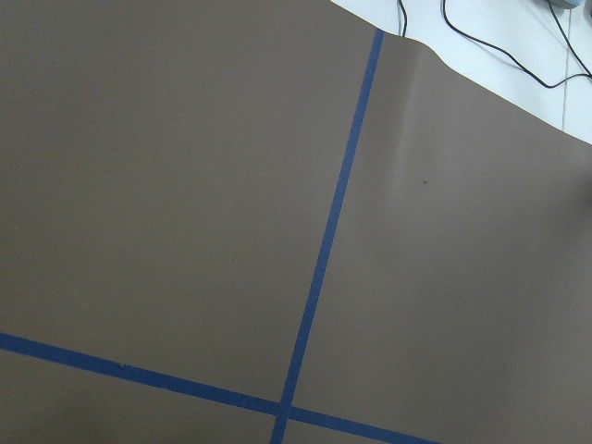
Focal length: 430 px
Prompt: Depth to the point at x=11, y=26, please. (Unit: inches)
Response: 13.1 inches

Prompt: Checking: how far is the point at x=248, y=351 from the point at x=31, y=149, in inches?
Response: 9.0 inches

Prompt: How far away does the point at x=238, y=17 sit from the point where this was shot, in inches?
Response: 16.1 inches

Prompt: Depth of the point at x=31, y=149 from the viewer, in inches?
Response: 12.6 inches

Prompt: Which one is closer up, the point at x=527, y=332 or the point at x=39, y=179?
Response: the point at x=39, y=179

